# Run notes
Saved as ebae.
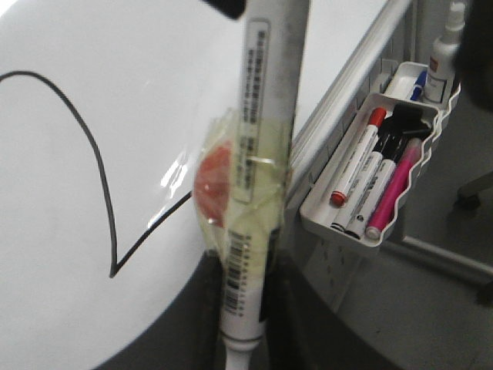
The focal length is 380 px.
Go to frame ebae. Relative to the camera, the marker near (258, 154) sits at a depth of 0.085 m.
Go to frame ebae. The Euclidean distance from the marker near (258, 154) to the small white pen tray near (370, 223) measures 0.321 m.
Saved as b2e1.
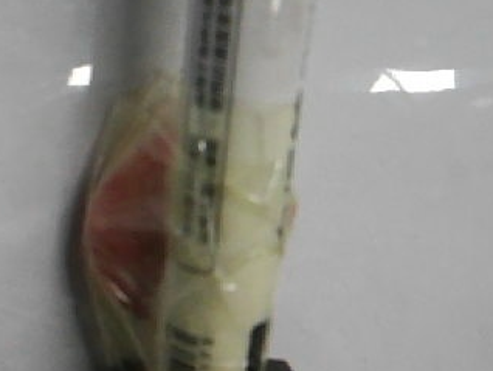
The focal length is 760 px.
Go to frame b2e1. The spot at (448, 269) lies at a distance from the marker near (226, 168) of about 0.072 m.
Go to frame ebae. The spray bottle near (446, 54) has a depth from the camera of 0.464 m.
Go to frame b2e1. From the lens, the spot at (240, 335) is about 0.090 m away.
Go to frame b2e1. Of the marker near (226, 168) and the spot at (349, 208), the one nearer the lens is the marker near (226, 168).
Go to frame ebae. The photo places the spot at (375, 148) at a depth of 0.437 m.
